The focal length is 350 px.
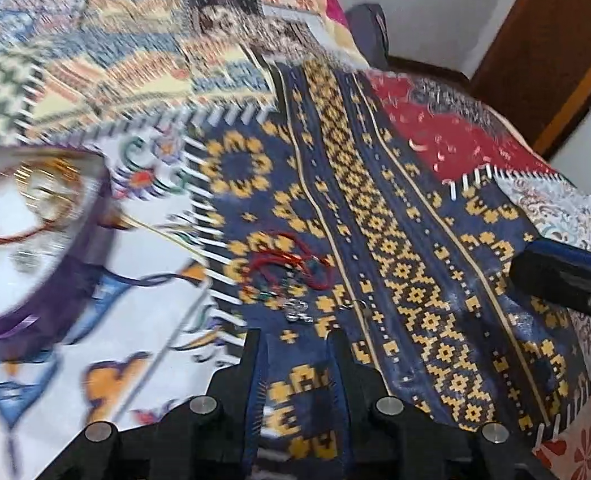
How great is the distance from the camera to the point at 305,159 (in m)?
0.222

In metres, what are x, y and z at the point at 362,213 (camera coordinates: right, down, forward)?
(0.042, -0.016, 0.213)

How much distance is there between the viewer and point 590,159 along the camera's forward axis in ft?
2.617

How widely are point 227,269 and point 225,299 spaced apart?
1.5cm

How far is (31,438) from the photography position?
0.279 feet

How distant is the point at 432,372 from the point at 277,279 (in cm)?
9.1

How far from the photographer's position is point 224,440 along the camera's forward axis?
0.069 meters

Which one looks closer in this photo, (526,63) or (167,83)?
(167,83)

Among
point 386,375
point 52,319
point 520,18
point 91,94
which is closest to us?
point 52,319

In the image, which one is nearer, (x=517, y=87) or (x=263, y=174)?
(x=263, y=174)

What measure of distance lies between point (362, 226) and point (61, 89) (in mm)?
223

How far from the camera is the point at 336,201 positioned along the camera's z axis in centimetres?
21.3

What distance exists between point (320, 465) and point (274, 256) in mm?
101

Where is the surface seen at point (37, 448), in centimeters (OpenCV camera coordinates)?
(-9.6, 7.5, 8.4)

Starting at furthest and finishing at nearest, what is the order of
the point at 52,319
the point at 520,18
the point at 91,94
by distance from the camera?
the point at 520,18 → the point at 91,94 → the point at 52,319

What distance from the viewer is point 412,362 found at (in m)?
0.159

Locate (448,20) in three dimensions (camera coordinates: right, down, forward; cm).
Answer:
(85.4, -125.0, 153.9)

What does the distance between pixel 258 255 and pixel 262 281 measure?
0.048ft

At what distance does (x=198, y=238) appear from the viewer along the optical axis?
168 mm

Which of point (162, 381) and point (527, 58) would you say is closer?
point (162, 381)

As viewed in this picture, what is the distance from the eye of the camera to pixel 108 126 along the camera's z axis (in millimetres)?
183

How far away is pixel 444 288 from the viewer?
6.79 inches

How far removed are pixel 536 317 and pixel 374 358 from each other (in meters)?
0.091
